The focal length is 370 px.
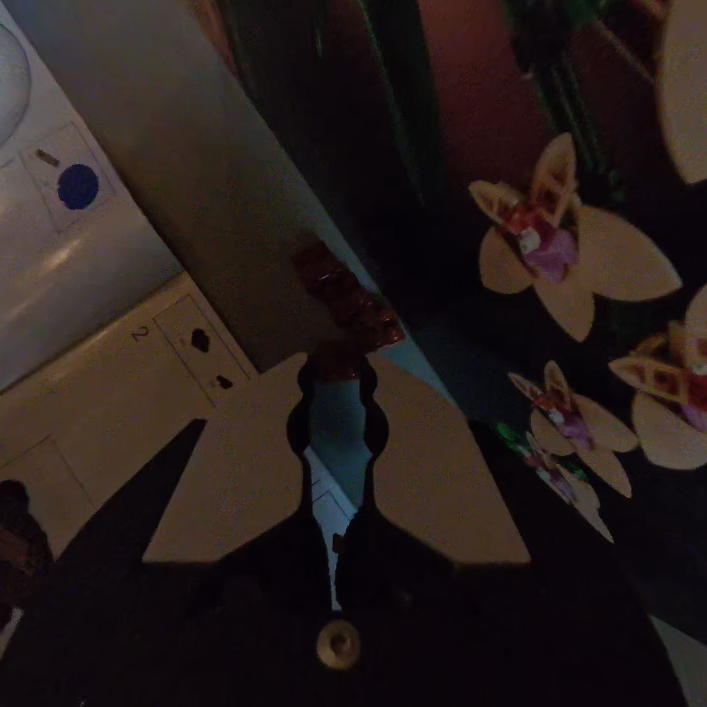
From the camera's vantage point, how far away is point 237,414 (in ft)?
0.309

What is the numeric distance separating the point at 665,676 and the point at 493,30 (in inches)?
3.43

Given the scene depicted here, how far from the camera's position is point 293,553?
0.226 ft

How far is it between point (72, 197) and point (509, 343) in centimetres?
17.8

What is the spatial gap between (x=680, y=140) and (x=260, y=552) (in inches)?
3.02

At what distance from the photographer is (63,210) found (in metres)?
0.155

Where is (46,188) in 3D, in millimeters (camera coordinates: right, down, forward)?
(-130, -69, 162)

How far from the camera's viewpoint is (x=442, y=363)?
134 millimetres

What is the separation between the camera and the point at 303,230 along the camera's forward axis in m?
0.163

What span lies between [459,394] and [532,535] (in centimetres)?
7.2

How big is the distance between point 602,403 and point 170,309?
0.147m

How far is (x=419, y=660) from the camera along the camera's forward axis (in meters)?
0.045

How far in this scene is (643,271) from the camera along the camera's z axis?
0.049 metres

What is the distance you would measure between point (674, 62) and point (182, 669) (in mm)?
83

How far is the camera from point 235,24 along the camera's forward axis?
13.9 centimetres

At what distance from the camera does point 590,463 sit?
0.082 metres

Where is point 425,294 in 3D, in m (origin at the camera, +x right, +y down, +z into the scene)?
(0.021, -0.016, 0.113)

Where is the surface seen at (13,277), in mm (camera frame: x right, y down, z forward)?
(-134, -29, 147)
